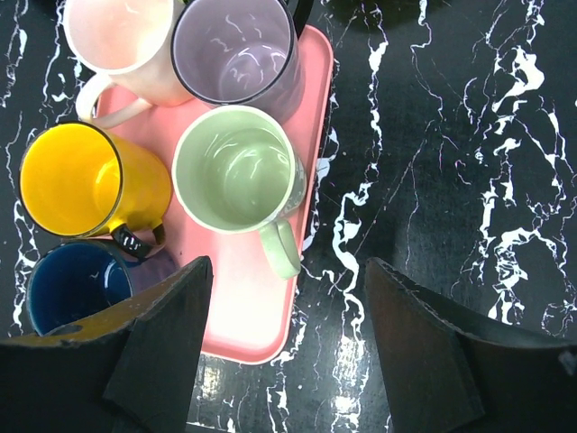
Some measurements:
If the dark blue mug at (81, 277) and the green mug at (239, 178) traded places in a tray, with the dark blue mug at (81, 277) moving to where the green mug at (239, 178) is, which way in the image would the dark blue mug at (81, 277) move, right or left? right
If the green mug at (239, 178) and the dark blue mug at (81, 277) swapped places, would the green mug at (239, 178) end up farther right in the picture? no
